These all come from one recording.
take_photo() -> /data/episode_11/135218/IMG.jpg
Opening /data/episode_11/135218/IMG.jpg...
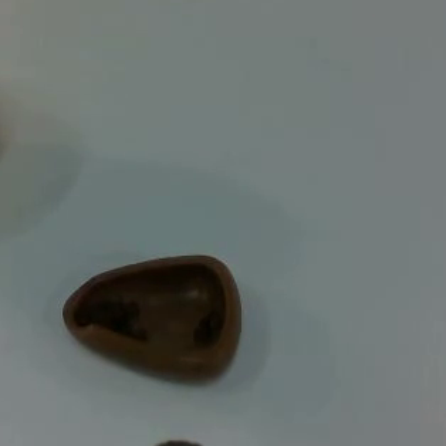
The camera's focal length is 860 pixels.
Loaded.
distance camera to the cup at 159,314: 0.474 m.
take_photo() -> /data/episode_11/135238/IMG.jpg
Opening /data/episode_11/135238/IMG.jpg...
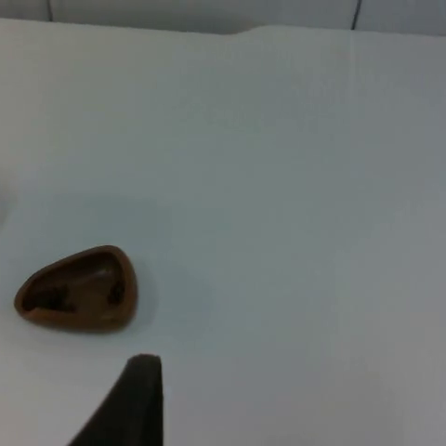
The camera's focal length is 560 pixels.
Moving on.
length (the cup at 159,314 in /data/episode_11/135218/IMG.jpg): 0.095 m.
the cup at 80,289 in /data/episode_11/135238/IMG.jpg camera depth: 0.463 m.
